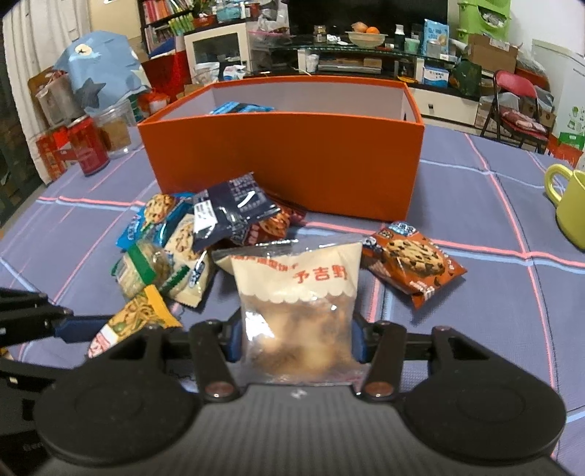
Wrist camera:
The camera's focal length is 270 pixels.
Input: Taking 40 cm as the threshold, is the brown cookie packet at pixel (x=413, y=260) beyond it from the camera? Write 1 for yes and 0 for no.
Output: 0
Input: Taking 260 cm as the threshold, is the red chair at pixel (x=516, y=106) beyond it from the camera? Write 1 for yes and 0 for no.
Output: 0
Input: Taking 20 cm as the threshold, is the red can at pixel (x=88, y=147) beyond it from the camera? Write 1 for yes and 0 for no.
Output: 1
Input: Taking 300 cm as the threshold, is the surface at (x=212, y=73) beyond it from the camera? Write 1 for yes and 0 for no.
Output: 0
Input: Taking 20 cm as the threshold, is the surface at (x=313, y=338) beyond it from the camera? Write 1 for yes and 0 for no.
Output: 0
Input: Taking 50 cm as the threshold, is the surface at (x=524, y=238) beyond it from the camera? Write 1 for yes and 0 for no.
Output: 0
